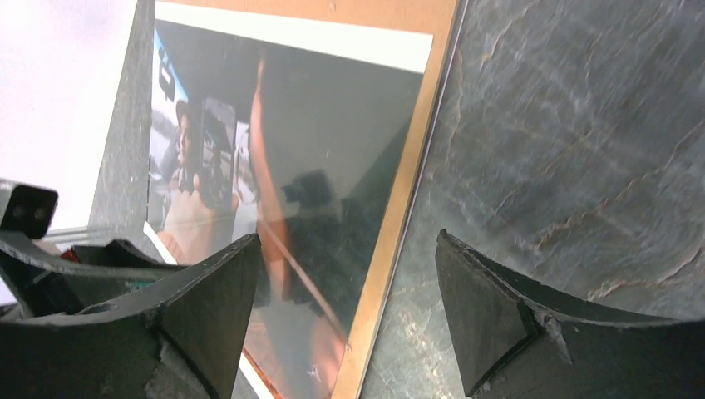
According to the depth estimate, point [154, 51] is 42.7 centimetres from the camera.
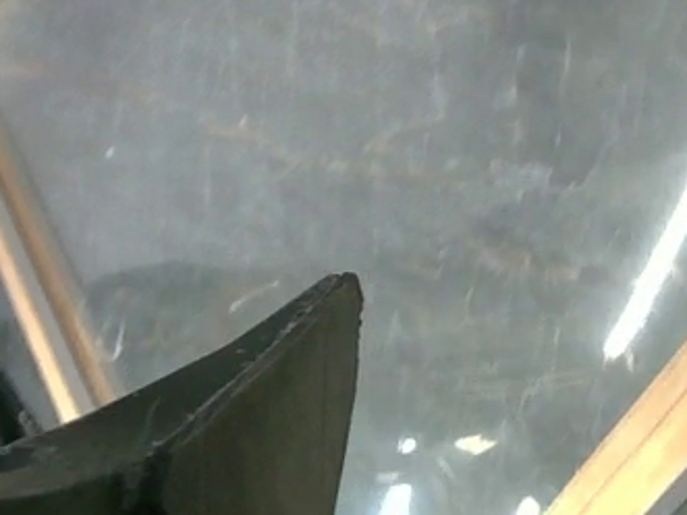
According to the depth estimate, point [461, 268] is 23.4 centimetres from the camera.
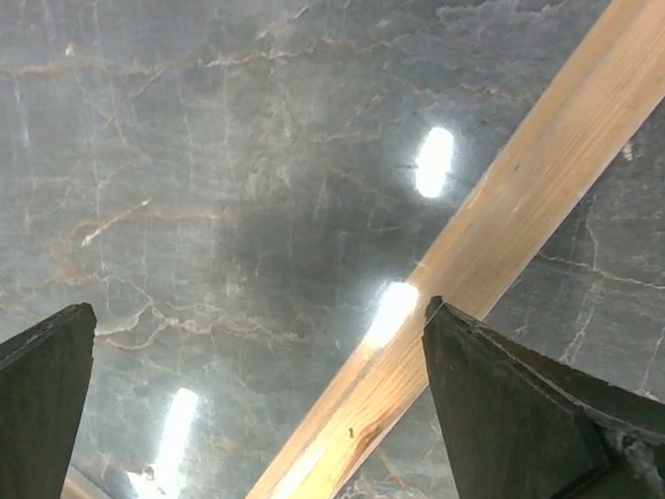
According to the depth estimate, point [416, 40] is 16.1 centimetres from the camera.
